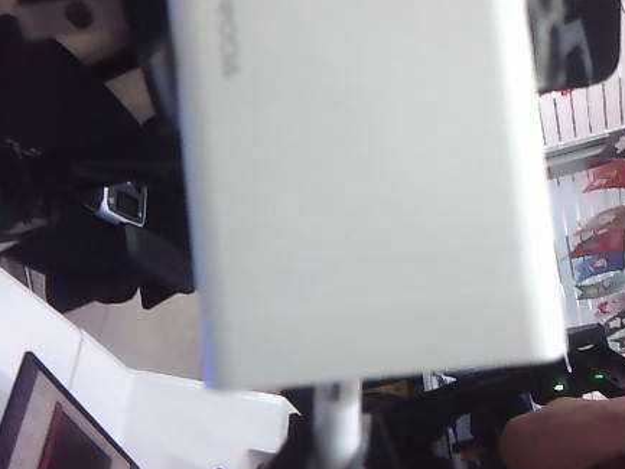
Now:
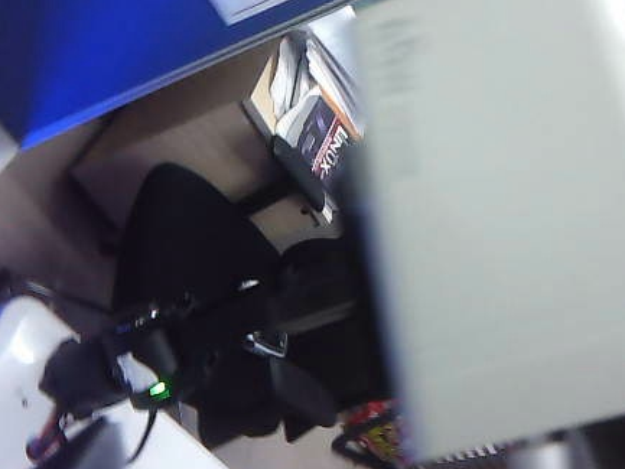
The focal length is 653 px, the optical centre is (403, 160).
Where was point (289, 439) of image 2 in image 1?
[146, 305]
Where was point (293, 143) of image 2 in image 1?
hidden
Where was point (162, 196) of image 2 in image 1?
[1, 50]
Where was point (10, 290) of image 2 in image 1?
out of view
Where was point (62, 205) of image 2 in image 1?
out of view
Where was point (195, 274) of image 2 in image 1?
[42, 137]
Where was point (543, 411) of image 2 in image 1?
moved
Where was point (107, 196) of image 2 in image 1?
out of view
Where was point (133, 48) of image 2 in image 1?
out of view
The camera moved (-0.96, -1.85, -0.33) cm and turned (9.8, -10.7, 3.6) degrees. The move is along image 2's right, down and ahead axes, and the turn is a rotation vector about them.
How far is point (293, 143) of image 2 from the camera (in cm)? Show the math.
Same point in image 1: hidden, so can't triangulate
Estimated depth ≈ 157.8 cm
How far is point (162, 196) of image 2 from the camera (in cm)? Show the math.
Same point in image 1: (1, 50)
Lens distortion: small
Corrected for the turn = (1, 50) rotated by (-9.8, 10.7, -3.6) degrees = (155, 187)
Disparity in y = 187 - 196 = -9 px, too small to triangulate
Estimated depth ≈ 136.4 cm
